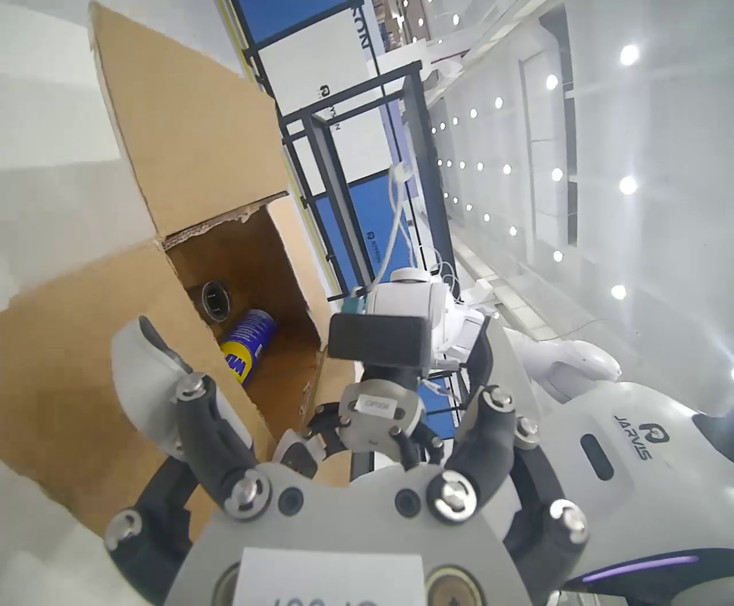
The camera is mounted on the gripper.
Tell me the distance from the camera to the black cylinder at pixel column 213, row 298. Give it in m.

Around 0.38m

Camera distance of the spot at column 383, row 160 (m)?

Around 2.74m

Of the spot at column 342, row 138 and the spot at column 320, row 319, which is a longer way from the camera?

The spot at column 342, row 138

Of the two, the spot at column 633, row 226 and the spot at column 473, row 127, which is closest to the camera?

The spot at column 633, row 226

What's the depth of the spot at column 484, row 155 in this frame (m)?

Around 5.39m

